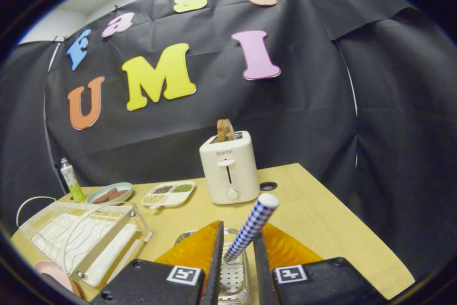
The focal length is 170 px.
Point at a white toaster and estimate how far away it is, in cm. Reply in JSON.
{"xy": [227, 157], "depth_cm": 37.2}
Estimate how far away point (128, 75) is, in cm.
62.2
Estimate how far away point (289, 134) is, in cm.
72.8
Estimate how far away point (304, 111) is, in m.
0.704
